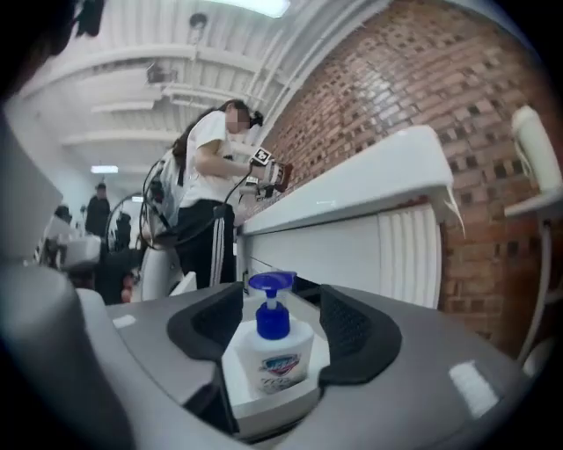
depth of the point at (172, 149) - 17.5 inches
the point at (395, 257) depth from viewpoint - 3.8 inches
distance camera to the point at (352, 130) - 24.7 inches
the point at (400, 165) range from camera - 3.0 inches
